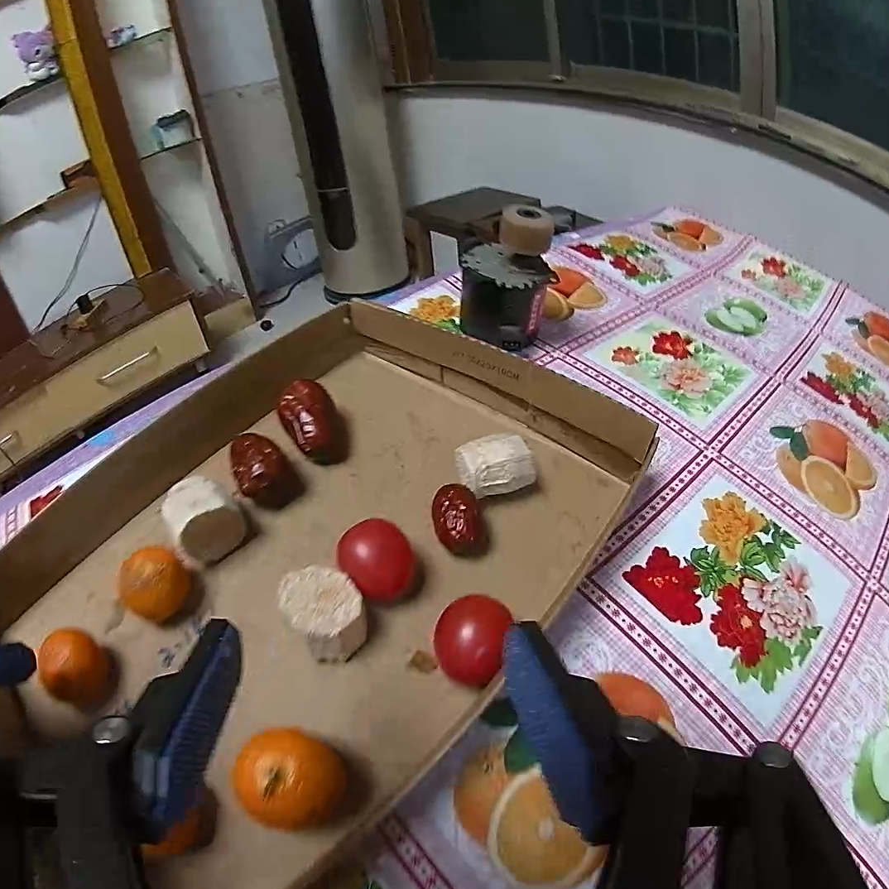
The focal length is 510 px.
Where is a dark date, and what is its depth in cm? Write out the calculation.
Position in the image: (455, 511)
Edge pixels: (448, 484), (465, 553)
Apparent size = √((465 − 448)² + (553 − 484)²) = 71 px
Real size ≈ 3.1 cm
Depth = focal length × real size / apparent size = 510 × 3.1 / 71 = 22.3 cm
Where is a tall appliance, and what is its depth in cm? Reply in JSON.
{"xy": [336, 201], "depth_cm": 164.0}
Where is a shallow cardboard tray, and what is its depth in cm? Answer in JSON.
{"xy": [414, 388], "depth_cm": 29.5}
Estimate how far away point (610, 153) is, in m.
1.067
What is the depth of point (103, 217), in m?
1.530
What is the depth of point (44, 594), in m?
0.231
